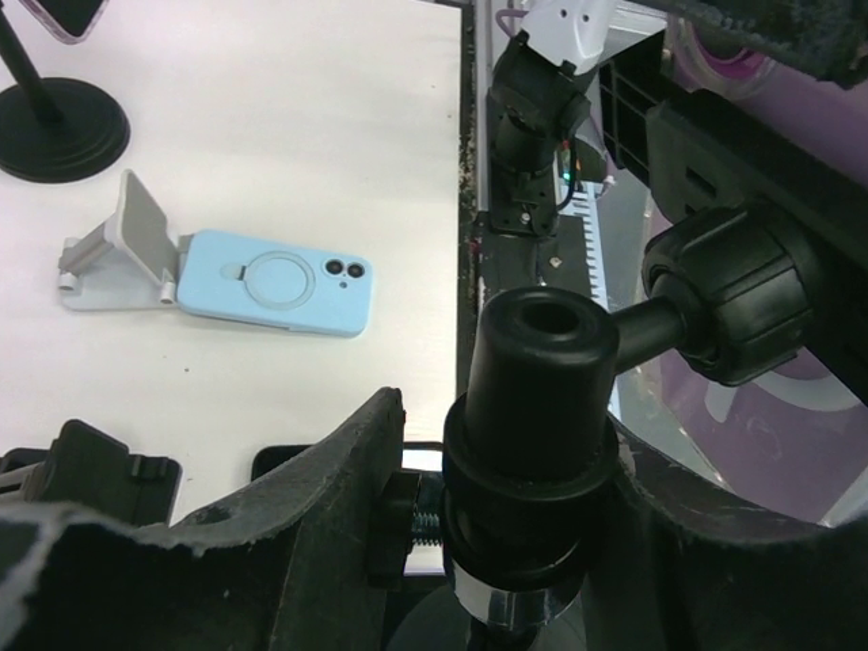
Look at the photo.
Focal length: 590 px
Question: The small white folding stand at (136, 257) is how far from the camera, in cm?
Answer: 40.9 centimetres

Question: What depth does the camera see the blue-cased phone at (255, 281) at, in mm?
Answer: 483 millimetres

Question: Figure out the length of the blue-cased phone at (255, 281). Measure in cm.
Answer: 15.1 centimetres

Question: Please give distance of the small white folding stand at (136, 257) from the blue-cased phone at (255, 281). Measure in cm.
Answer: 9.3 centimetres

